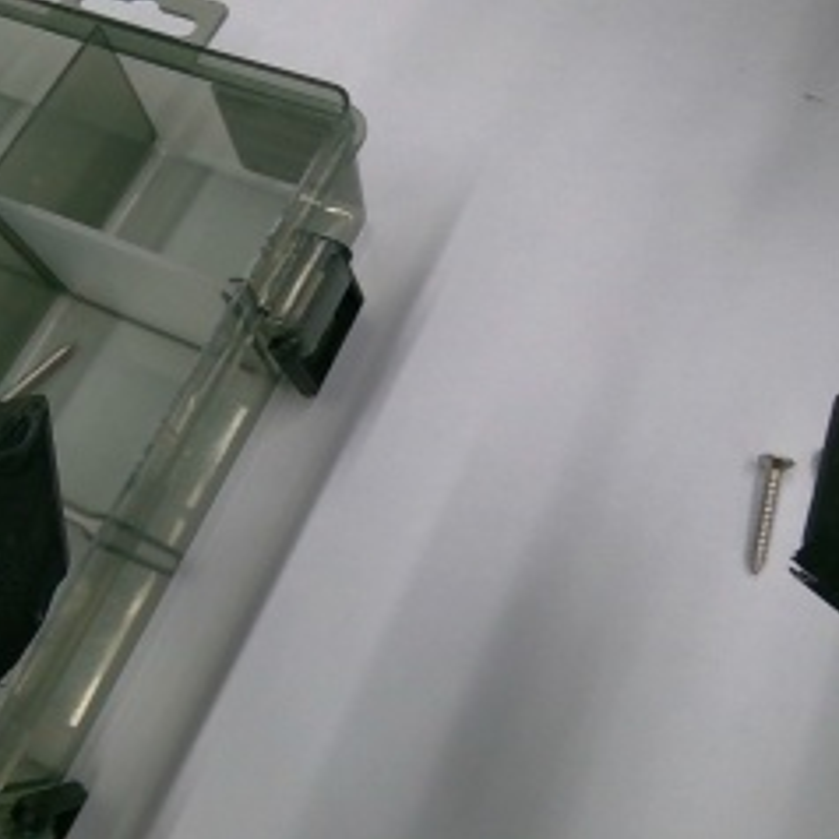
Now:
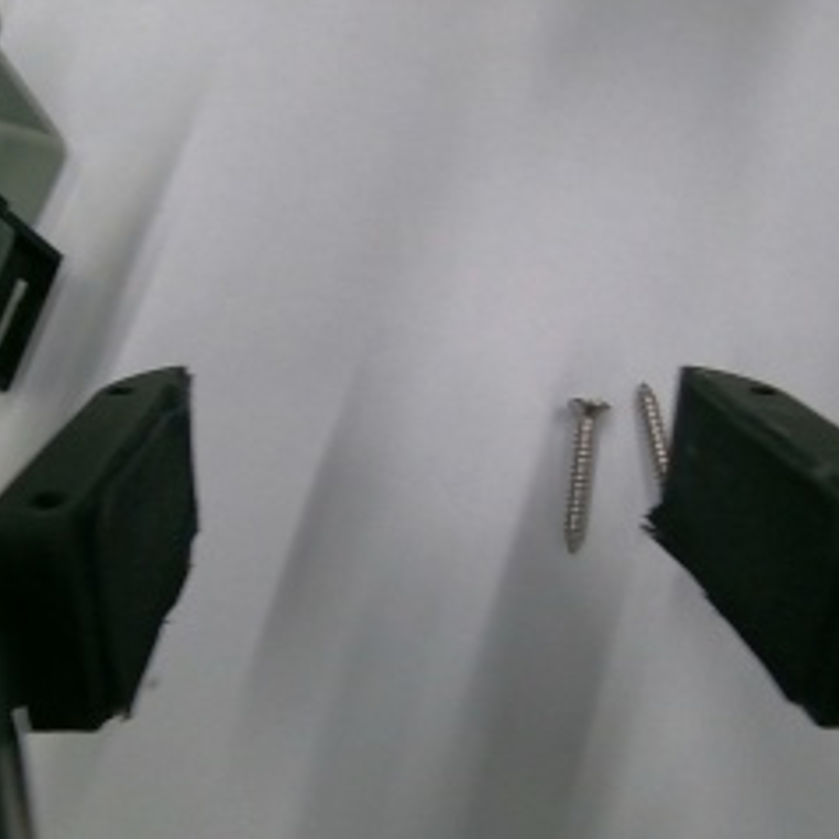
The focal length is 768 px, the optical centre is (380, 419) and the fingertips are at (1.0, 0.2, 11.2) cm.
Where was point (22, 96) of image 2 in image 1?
[355, 180]
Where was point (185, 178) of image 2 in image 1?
[454, 248]
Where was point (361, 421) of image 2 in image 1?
[583, 454]
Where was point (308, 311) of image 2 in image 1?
[546, 364]
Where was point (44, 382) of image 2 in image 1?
[333, 393]
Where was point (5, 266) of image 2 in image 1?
[341, 302]
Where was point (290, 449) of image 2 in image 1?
[525, 471]
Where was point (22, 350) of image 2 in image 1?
[329, 367]
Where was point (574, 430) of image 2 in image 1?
[763, 479]
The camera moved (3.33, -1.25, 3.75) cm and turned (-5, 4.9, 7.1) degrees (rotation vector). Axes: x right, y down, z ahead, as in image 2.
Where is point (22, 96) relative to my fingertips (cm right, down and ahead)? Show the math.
In image 1: (355, 180)
Lens distortion: small
With the camera's turn undone = (355, 180) rotated by (5, -4.9, -7.1) degrees = (252, 111)
Shift in x = 252 - 22 = 230 px
Pixels from centre = 252 - 380 = -128 px
Depth = (focal length · move right - pixels from centre · move ahead) / shift = (768 · 3.33 - (-128) · 3.75) / 230 = (2557.44 - (-480)) / 230 = 3037.44 / 230 = 13.2 cm
Right of the camera = (x - centre x) · depth / focal length = (22 - 380) · 13.2 / 768 = -6.2 cm
Down from the camera = (y - centre y) · depth / focal length = (96 - 419) · 13.2 / 768 = -5.6 cm
Offset = (right, down, depth) - fingertips = (-6.2, -5.6, 13.2) - (1.0, 0.2, 11.2) = (-7.2, -5.8, 2.0) cm
If I closed now, would that point be between the fingertips? no
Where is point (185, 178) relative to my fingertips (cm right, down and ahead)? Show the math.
In image 1: (454, 248)
Lens distortion: small
With the camera's turn undone = (454, 248) rotated by (5, -4.9, -7.1) degrees = (363, 173)
Shift in x = 363 - 185 = 178 px
Pixels from centre = 363 - 380 = -17 px
Depth = (focal length · move right - pixels from centre · move ahead) / shift = (768 · 3.33 - (-17) · 3.75) / 178 = (2557.44 - (-63.75)) / 178 = 2621.19 / 178 = 14.7 cm
Right of the camera = (x - centre x) · depth / focal length = (185 - 380) · 14.7 / 768 = -3.7 cm
Down from the camera = (y - centre y) · depth / focal length = (178 - 419) · 14.7 / 768 = -4.6 cm
Offset = (right, down, depth) - fingertips = (-3.7, -4.6, 14.7) - (1.0, 0.2, 11.2) = (-4.7, -4.8, 3.5) cm
If I closed now, would that point be between the fingertips? no
